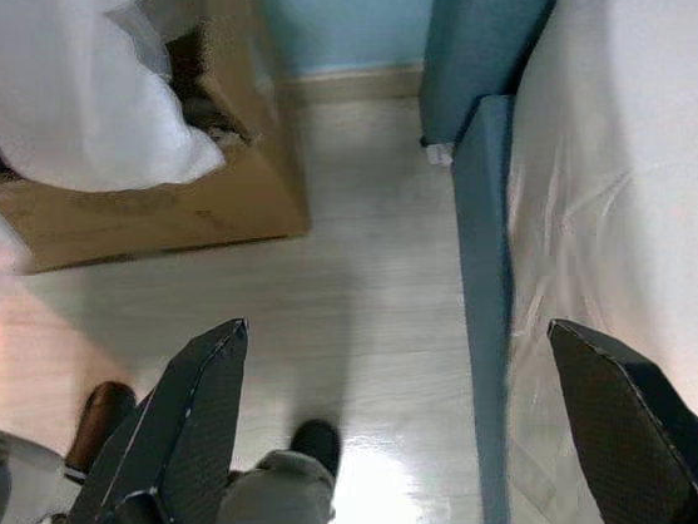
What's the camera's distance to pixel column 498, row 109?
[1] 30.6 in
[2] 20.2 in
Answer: [2]
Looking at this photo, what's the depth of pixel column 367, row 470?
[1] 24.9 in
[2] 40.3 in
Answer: [1]
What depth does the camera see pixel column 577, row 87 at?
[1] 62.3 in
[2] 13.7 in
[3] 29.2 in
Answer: [2]
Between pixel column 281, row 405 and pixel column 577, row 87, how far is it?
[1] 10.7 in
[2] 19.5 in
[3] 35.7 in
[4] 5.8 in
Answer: [2]
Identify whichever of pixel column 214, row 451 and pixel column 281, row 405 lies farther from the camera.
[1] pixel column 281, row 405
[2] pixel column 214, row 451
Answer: [1]
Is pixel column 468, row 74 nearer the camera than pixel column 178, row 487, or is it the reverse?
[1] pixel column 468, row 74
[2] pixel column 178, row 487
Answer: [2]
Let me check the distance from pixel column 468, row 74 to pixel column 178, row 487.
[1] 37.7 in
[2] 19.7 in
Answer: [2]
